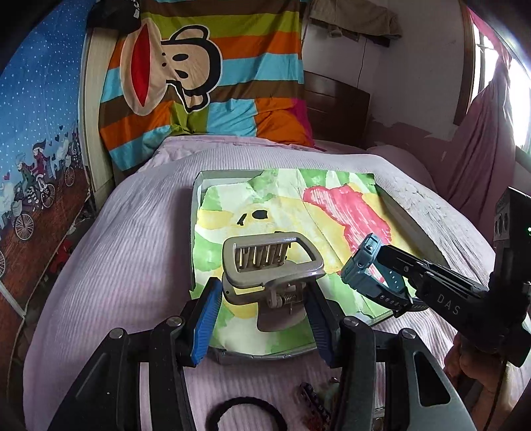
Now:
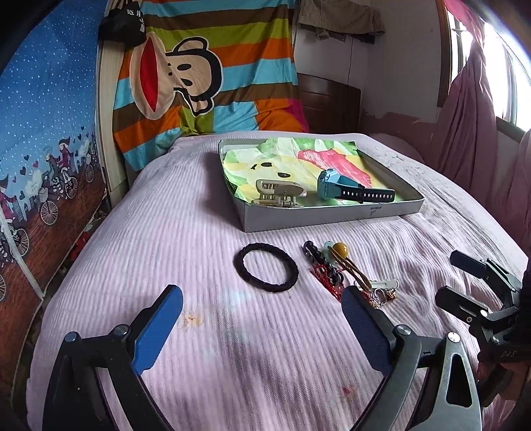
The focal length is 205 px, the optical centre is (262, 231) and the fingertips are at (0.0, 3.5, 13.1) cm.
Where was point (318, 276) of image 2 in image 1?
[311, 426]
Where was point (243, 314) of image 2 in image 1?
out of view
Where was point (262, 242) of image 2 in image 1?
[245, 393]
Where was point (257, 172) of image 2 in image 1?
[246, 232]
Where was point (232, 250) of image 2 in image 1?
[203, 410]
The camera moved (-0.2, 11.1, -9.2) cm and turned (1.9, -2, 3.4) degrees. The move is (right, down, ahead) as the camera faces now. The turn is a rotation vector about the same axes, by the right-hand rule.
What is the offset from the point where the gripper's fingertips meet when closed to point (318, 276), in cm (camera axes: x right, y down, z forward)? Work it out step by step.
Match in image 1: (311, 426)
Lens distortion: too large to triangulate
Estimated depth ≈ 18.6 cm
Right of the camera ≈ 5.3 cm
Down from the camera ≈ 4.3 cm
From the fingertips = (right, down, depth) - fingertips = (5.3, 4.3, 18.6) - (0.0, 3.5, 13.1) = (5.3, 0.8, 5.5) cm
Would closing now pinch that exact spot? no
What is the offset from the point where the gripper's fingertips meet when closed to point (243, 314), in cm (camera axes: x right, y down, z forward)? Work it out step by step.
Match in image 1: out of view, so can't triangulate
Estimated depth ≈ 13.6 cm
Right of the camera ≈ -1.4 cm
Down from the camera ≈ 5.9 cm
From the fingertips = (right, down, depth) - fingertips = (-1.4, 5.9, 13.6) - (0.0, 3.5, 13.1) = (-1.4, 2.4, 0.5) cm
Would closing now pinch that exact spot? no
